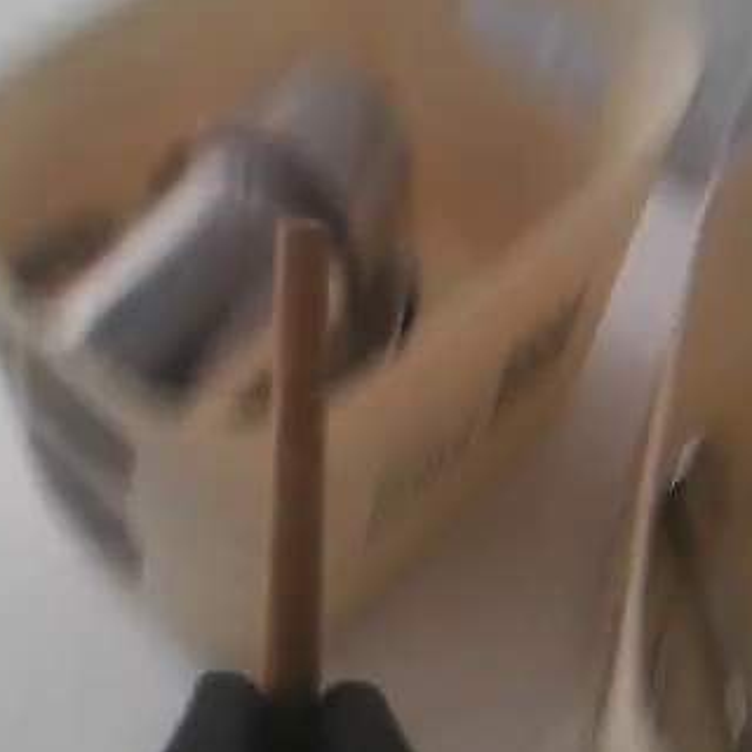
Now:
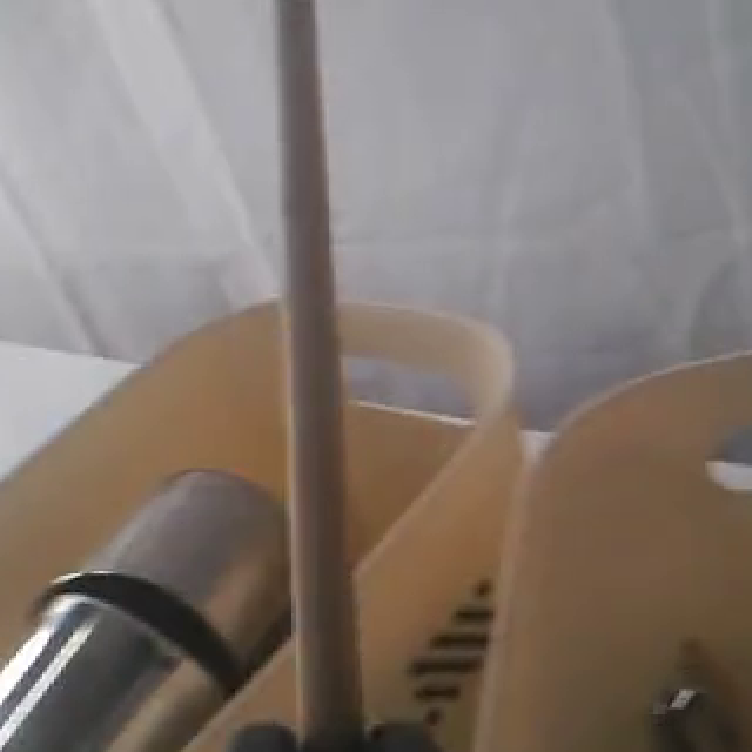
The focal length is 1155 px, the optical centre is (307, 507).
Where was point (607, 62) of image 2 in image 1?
out of view
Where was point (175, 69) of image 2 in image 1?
out of view
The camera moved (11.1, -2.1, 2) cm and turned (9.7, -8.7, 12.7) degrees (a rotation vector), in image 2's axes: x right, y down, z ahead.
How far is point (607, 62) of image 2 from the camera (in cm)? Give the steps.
Match in image 1: out of view, so can't triangulate
Depth ≈ 49.5 cm
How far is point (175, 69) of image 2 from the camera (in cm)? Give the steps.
Match in image 1: out of view, so can't triangulate
Depth ≈ 66.3 cm
